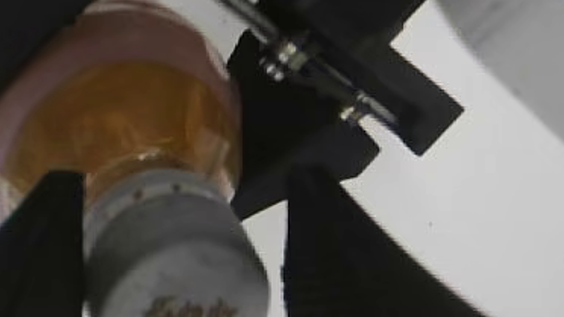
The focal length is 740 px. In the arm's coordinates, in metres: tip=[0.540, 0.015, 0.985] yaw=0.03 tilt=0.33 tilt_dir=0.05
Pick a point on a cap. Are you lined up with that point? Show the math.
Cap: at (175, 298)
Going straight down, the gripper lands at: (190, 228)
Error right in the picture ≈ -0.006 m
Error up in the picture ≈ -0.004 m
Picture right, in the arm's axes = (cos(yaw), sin(yaw)) = (cos(0.03), sin(0.03)) = (1.000, 0.030)
Picture up, in the arm's axes = (-sin(yaw), cos(yaw)) = (-0.030, 1.000)
Move = error right · picture right + error up · picture up = -0.006 · (1.000, 0.030) + (-0.004) · (-0.030, 1.000) = (-0.006, -0.004) m
Target = tip + move = (0.540, 0.015) + (-0.006, -0.004) = (0.534, 0.011) m
Distance to move = √((-0.006)² + (-0.004)²) = 0.007 m
Lined up (within 0.02 m)? 0.007 < 0.02, so yes
